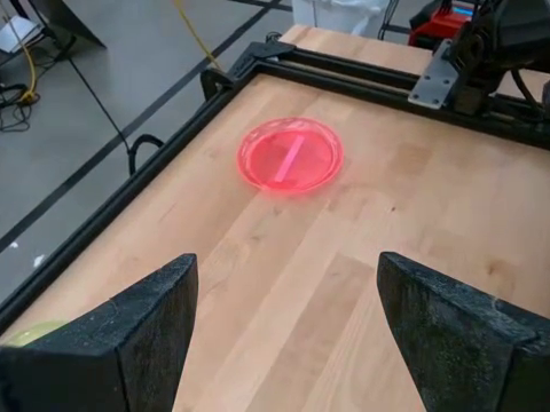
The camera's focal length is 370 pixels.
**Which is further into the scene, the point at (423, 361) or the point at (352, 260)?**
The point at (352, 260)

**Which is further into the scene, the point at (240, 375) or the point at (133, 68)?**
The point at (133, 68)

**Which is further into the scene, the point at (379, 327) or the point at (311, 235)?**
The point at (311, 235)

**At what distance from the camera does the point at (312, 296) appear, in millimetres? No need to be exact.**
431 mm

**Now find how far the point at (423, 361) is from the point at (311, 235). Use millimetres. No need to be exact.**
398 mm

